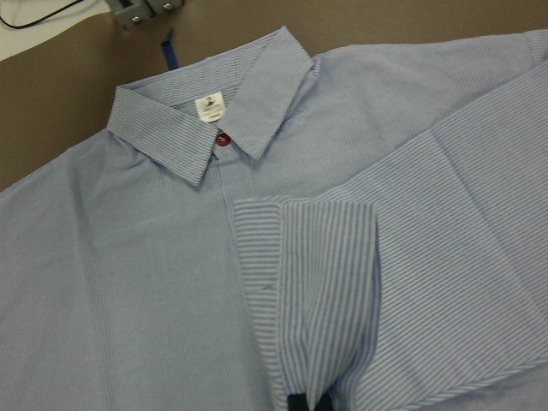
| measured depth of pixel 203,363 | 30.2 cm |
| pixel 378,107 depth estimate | 32.8 cm |
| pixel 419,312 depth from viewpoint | 28.7 cm |
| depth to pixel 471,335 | 27.9 cm |
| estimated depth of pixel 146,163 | 35.0 cm |
